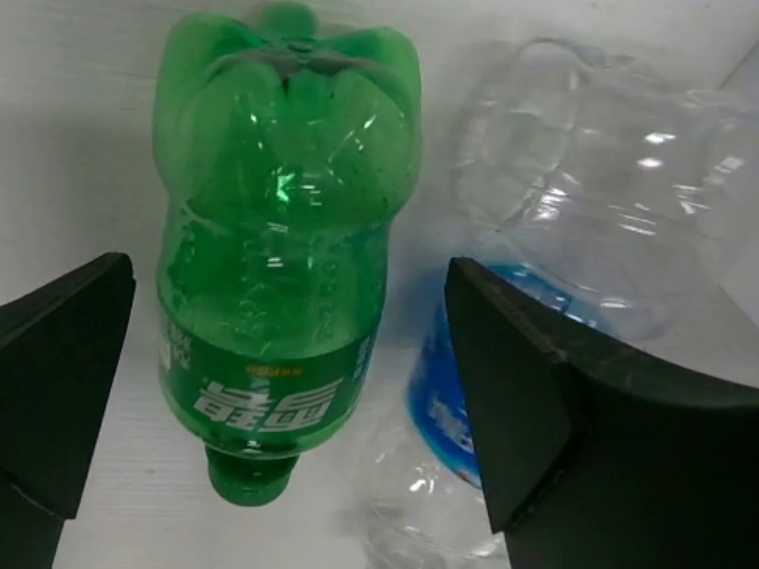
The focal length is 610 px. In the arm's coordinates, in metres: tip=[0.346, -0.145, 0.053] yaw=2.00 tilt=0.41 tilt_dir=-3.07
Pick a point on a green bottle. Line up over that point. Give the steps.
Green bottle: at (284, 243)
Where the gripper would land: (285, 269)
Error right in the image: about -0.001 m
Error up in the image: about 0.017 m
Image right, in the arm's axes = (cos(yaw), sin(yaw)) = (cos(2.00), sin(2.00)) = (-0.416, 0.909)
Image up, in the arm's axes = (-sin(yaw), cos(yaw)) = (-0.909, -0.416)
Move = error right * image right + error up * image up = -0.001 * (-0.416, 0.909) + 0.017 * (-0.909, -0.416) = (-0.015, -0.008) m
Goal = tip + move = (0.346, -0.145) + (-0.015, -0.008) = (0.331, -0.153) m
Length of the move = sqrt((-0.015)^2 + (-0.008)^2) = 0.017 m
Lined up to begin with (within 0.02 m)? 0.017 < 0.02, so yes
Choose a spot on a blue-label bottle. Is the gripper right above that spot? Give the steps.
Blue-label bottle: at (448, 402)
Where the gripper would land: (285, 269)
Error right in the image: about 0.041 m
Error up in the image: about -0.040 m
Image right, in the arm's axes = (cos(yaw), sin(yaw)) = (cos(2.00), sin(2.00)) = (-0.416, 0.909)
Image up, in the arm's axes = (-sin(yaw), cos(yaw)) = (-0.909, -0.416)
Move = error right * image right + error up * image up = 0.041 * (-0.416, 0.909) + (-0.040) * (-0.909, -0.416) = (0.019, 0.054) m
Goal = tip + move = (0.346, -0.145) + (0.019, 0.054) = (0.365, -0.091) m
Length of the move = sqrt(0.019^2 + 0.054^2) = 0.057 m
Lined up (within 0.02 m)? 0.057 >= 0.02, so no
